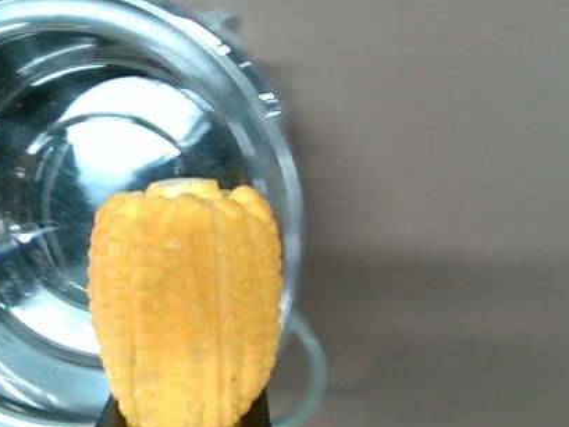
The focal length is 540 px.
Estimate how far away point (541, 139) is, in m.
0.36
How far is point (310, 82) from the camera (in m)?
0.37
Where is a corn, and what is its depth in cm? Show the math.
Location: (184, 252)
Edges: (102, 362), (273, 362)
Apparent span = 273 - 102 = 171 px
Actual span ≈ 4.2 cm
Distance = focal length * actual span / apparent span = 540 * 4.2 / 171 = 13.3 cm
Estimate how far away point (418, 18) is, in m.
0.36
